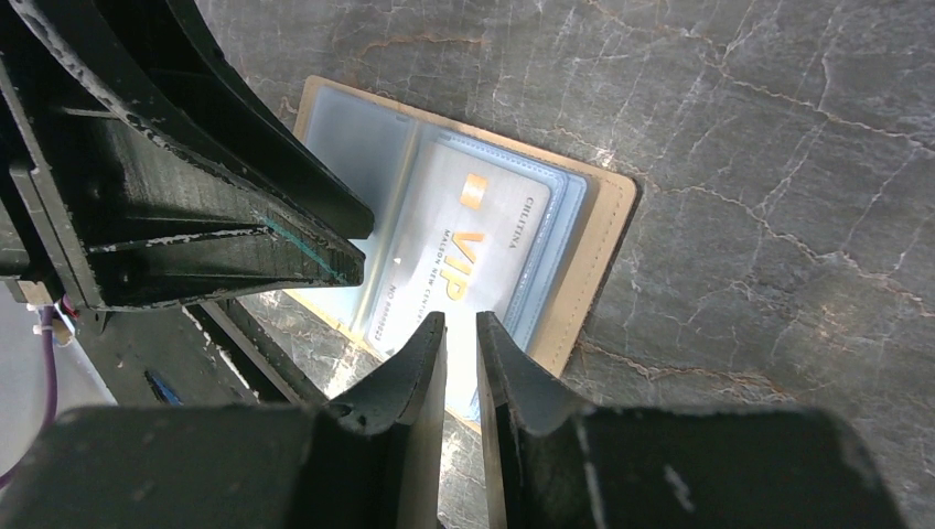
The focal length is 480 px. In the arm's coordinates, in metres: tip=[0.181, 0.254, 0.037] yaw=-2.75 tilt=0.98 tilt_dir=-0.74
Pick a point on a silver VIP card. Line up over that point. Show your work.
Silver VIP card: at (475, 204)
Spot straight below the gripper: (505, 311)
Gap right in the image ≈ -0.006 m
Gap up in the image ≈ 0.038 m
Image right, in the arm's axes = (cos(yaw), sin(yaw)) = (cos(-2.75), sin(-2.75)) = (-0.924, -0.382)
Image up, in the arm's axes = (-sin(yaw), cos(yaw)) = (0.382, -0.924)
Move = gap right × image right + gap up × image up = -0.006 × (-0.924, -0.382) + 0.038 × (0.382, -0.924) = (0.020, -0.033) m
Target = tip + move = (0.181, 0.254) + (0.020, -0.033) = (0.201, 0.221) m
Distance to move = √(0.020² + (-0.033)²) = 0.039 m
Already lined up (within 0.02 m)? 0.039 ≥ 0.02, so no
